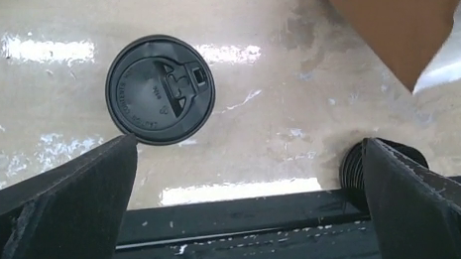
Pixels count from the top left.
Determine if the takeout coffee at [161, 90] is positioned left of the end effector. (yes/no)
Yes
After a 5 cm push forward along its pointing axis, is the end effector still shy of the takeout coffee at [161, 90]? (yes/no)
Yes
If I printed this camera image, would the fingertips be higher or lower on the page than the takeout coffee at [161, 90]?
Lower
